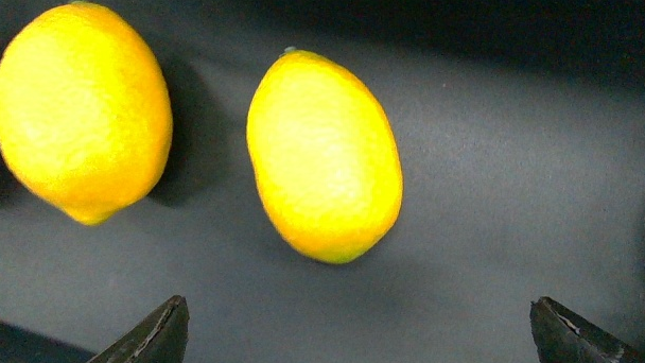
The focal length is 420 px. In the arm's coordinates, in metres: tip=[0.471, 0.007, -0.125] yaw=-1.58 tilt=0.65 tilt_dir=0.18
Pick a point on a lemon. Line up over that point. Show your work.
Lemon: pixel (82, 105)
Spot straight below the gripper: (366, 290)
Gap right in the image ~ -0.104 m
Gap up in the image ~ 0.067 m
Image right, in the arm's axes = (cos(yaw), sin(yaw)) = (cos(-1.58), sin(-1.58)) = (-0.009, -1.000)
Image up, in the arm's axes = (-sin(yaw), cos(yaw)) = (1.000, -0.009)
Move = gap right * image right + gap up * image up = -0.104 * (-0.009, -1.000) + 0.067 * (1.000, -0.009) = (0.068, 0.103) m
Goal = tip + move = (0.471, 0.007) + (0.068, 0.103) = (0.539, 0.110) m
Distance to move = sqrt(0.068**2 + 0.103**2) = 0.123 m
Lined up to begin with (within 0.02 m)? 0.123 >= 0.02, so no
